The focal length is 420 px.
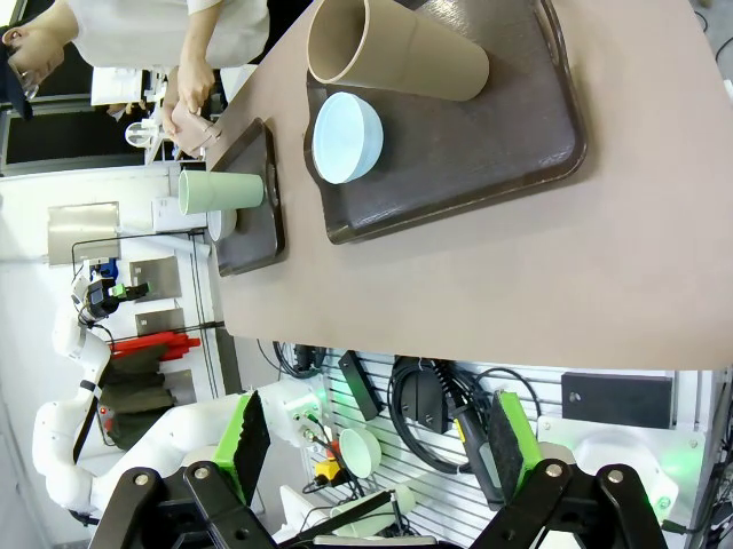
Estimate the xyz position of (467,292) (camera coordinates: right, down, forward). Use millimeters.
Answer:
(101, 9, 429)

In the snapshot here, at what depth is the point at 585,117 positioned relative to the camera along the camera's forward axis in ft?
0.971

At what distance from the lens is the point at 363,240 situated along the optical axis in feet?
1.830

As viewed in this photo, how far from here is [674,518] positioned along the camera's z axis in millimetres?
347

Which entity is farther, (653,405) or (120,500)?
(653,405)

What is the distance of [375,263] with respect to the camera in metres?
0.547

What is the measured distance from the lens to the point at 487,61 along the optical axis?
1.155 feet

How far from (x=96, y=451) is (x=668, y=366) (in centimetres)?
446.8

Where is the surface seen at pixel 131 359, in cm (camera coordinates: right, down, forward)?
(-224.4, 70.7, 338.7)

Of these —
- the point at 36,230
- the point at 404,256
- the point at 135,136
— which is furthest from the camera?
the point at 36,230

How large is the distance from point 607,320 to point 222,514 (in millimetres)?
327

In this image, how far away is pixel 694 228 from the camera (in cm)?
23.9

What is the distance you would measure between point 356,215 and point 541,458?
48.8 centimetres

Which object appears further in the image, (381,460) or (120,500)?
(381,460)

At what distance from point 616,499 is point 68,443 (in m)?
1.094

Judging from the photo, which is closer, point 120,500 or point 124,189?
point 120,500

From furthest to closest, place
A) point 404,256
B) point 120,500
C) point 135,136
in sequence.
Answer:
point 135,136, point 404,256, point 120,500

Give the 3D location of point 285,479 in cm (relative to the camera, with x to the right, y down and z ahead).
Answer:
(-73.8, 168.1, 324.3)

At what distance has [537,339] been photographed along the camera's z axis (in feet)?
1.208

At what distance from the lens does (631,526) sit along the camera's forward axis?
6.5 cm

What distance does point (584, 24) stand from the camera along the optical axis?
273 millimetres

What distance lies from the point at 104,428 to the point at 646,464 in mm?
4183

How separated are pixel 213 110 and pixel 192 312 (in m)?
2.082
